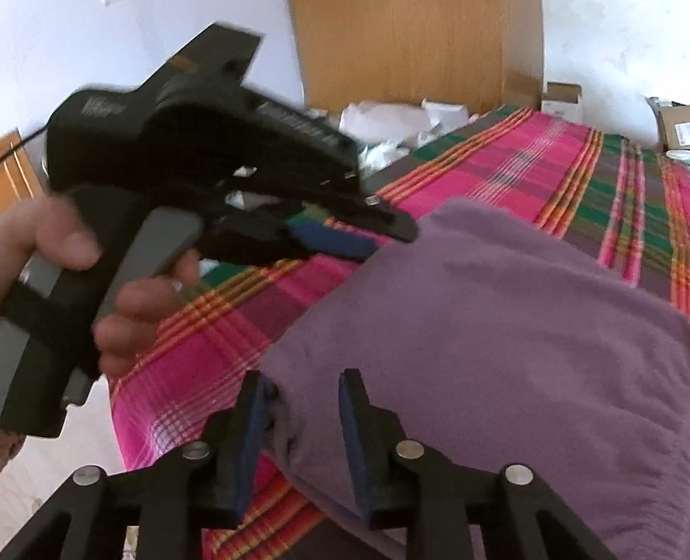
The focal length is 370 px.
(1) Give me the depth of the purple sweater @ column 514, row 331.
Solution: roughly 17.8 centimeters
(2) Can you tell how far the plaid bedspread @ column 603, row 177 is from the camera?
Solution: roughly 36.0 centimeters
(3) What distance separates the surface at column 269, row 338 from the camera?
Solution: roughly 21.5 centimeters
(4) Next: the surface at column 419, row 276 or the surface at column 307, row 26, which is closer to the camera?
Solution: the surface at column 419, row 276
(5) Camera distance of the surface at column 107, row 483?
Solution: roughly 6.0 centimeters
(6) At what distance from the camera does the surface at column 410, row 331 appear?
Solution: roughly 17.7 centimeters
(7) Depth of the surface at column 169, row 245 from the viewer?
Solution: roughly 12.7 centimeters
